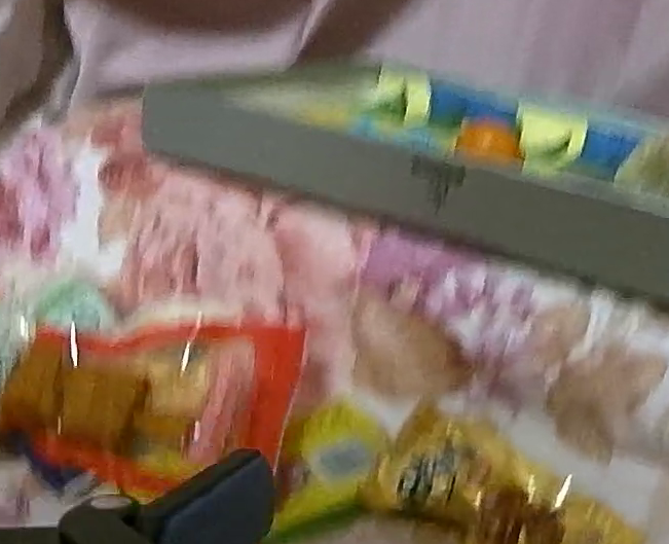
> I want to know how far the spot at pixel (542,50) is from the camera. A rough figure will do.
0.58 m
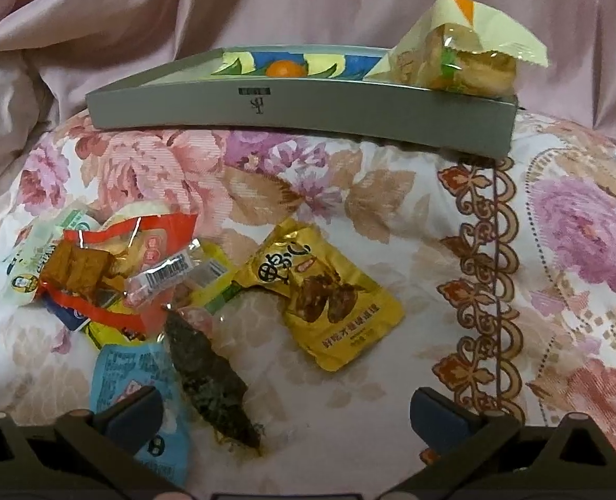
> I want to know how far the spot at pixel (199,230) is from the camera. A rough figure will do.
0.29 m
